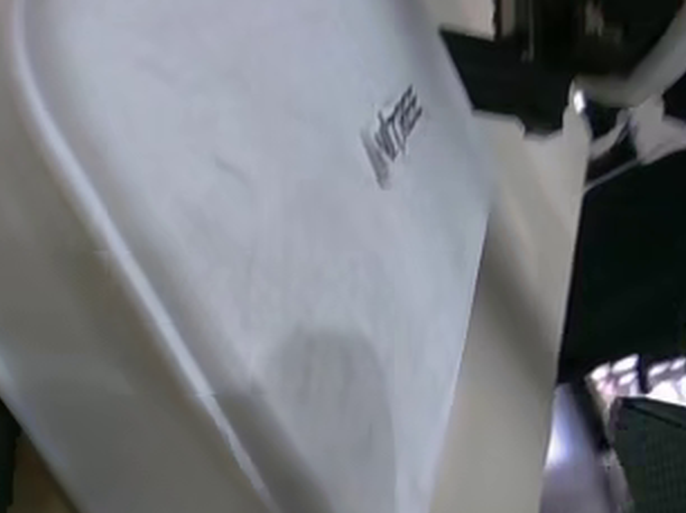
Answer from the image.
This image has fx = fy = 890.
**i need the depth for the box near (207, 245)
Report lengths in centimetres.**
8 centimetres

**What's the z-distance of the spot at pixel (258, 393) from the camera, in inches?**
3 inches

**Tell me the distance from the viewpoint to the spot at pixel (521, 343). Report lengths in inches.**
13 inches

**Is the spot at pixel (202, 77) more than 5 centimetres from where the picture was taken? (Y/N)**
Y

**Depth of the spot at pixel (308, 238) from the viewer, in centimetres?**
11 centimetres

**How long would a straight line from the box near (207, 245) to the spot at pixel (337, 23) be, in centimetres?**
9 centimetres

